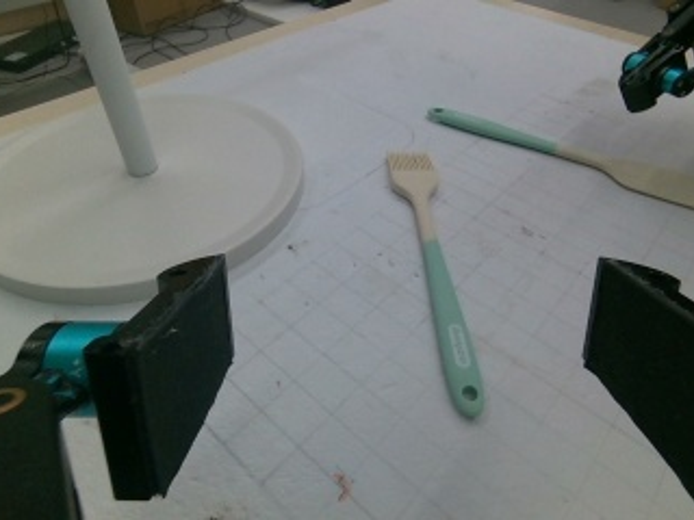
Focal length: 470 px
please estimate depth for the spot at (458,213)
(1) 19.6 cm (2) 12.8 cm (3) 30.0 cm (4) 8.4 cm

3

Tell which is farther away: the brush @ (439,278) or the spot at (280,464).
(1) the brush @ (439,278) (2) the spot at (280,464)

1

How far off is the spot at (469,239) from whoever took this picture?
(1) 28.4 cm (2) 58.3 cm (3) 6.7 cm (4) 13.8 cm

1

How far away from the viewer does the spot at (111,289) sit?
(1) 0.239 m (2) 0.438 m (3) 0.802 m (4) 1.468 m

1

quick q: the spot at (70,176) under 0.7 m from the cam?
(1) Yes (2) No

1

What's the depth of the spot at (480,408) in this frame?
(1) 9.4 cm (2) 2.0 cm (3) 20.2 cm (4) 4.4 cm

3

